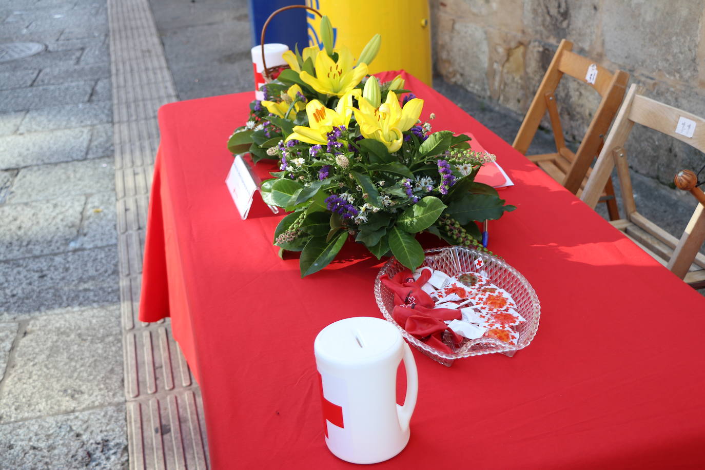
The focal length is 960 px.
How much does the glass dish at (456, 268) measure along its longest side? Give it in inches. Somewhere around 11.7 in.
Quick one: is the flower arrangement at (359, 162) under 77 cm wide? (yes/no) yes
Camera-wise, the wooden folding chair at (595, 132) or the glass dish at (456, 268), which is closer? The glass dish is in front.
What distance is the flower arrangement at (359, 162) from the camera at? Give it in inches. Estimated at 67.7 in.
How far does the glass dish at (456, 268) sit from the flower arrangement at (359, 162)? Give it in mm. Estimated: 262 mm.
